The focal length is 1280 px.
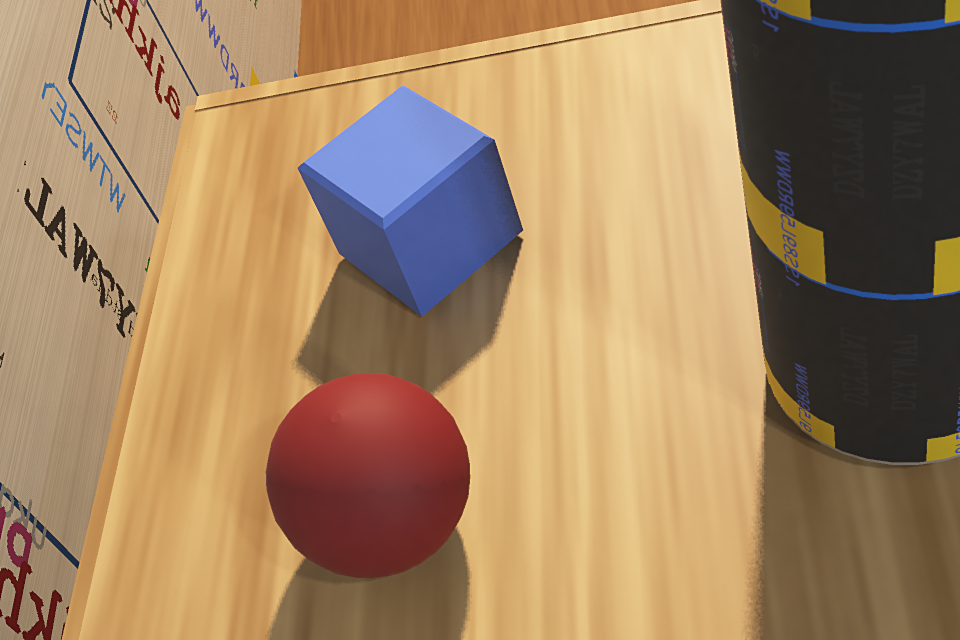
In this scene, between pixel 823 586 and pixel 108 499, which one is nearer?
pixel 823 586

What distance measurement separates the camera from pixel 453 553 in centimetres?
25.9

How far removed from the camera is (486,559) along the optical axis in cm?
25.6

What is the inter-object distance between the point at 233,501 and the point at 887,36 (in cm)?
17.4

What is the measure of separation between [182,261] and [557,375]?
111 mm

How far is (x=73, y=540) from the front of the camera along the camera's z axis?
1.692 ft

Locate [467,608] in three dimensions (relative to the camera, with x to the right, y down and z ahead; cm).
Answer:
(-0.2, 5.6, 25.0)

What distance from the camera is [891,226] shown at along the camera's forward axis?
19.3 cm

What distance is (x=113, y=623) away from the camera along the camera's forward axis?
0.879 feet

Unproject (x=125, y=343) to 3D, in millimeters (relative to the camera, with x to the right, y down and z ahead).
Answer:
(-166, 11, 601)

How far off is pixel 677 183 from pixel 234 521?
0.130 metres

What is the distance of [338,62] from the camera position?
3.318ft

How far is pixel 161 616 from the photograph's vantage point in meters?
0.266

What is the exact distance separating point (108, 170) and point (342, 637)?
42.1 cm

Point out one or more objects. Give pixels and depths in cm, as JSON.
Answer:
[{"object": "ball", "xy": [368, 475], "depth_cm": 23.2}]

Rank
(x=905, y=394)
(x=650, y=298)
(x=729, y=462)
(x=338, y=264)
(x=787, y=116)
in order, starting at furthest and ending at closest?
(x=338, y=264) > (x=650, y=298) > (x=729, y=462) > (x=905, y=394) > (x=787, y=116)

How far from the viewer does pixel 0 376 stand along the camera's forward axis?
0.486m

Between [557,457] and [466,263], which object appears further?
[466,263]
